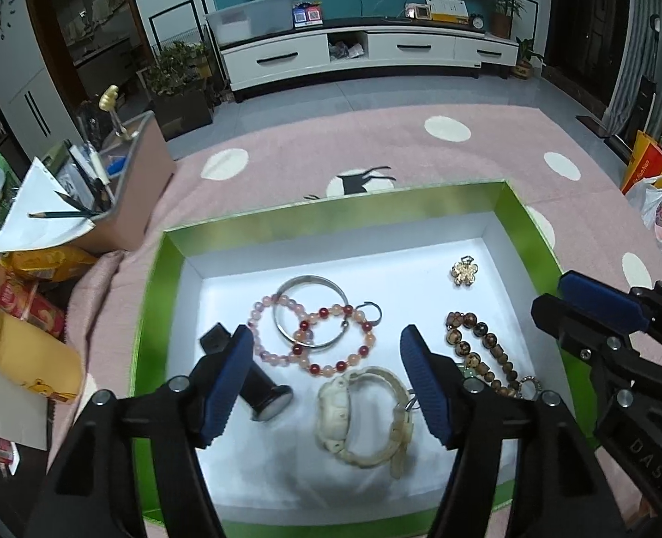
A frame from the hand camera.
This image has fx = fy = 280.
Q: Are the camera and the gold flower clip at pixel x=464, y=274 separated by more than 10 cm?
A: yep
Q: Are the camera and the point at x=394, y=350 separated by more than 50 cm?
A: nope
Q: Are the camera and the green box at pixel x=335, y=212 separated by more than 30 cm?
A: nope
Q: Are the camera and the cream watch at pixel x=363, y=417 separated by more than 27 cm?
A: nope
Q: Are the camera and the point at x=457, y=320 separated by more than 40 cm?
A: nope
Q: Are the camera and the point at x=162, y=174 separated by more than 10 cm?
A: yep
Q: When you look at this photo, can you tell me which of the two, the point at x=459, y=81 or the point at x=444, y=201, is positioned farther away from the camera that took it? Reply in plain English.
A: In terms of distance to the camera, between the point at x=459, y=81 and the point at x=444, y=201 the larger belongs to the point at x=459, y=81.
